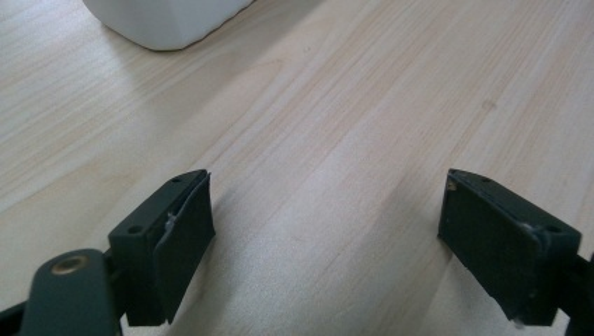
Which would the camera see as farther away: the spot at pixel (39,140) or the spot at pixel (208,207)?
Answer: the spot at pixel (39,140)
Compute the depth of the spot at pixel (474,83) in camera coordinates.
Answer: approximately 0.138 m
How much further from the camera does the spot at pixel (324,290) appear to be than the spot at pixel (192,261)?
Answer: approximately 0.022 m
what is distance between the spot at pixel (474,83) and the spot at pixel (208,207)
Answer: approximately 0.128 m
